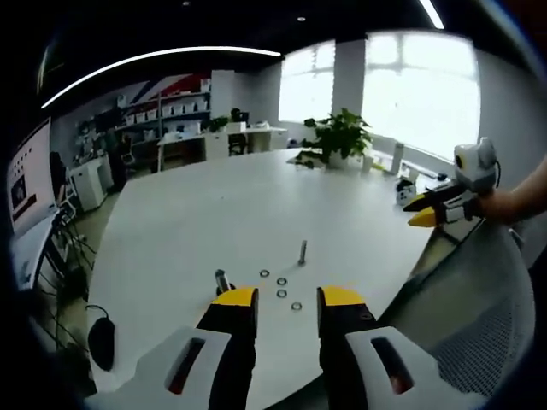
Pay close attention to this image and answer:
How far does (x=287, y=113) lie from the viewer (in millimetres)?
3773

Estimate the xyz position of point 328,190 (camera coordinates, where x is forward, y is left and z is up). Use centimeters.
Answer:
(72.6, -17.9, 7.2)

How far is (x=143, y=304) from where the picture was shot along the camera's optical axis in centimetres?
23.1

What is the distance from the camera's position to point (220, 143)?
2723mm

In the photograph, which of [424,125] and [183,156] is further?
[183,156]

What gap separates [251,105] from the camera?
4839mm

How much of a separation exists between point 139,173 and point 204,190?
12.343ft

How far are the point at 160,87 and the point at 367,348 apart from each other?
5842mm

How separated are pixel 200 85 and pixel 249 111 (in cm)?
175.3

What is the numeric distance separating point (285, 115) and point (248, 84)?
6.784 feet

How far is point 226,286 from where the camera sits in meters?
0.266

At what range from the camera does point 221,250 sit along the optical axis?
396 millimetres

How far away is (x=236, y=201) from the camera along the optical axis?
613mm

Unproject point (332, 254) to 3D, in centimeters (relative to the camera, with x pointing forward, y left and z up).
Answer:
(40.1, -10.9, -10.6)

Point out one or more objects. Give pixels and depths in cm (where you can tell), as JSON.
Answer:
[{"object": "thin threaded stud", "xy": [302, 250], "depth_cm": 35.5}, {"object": "black mouse", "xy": [101, 342]}, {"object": "thicker bolt", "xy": [221, 280], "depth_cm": 25.7}, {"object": "white table", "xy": [214, 214], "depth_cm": 53.0}]

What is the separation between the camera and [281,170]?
932 mm

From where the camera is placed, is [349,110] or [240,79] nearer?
[349,110]
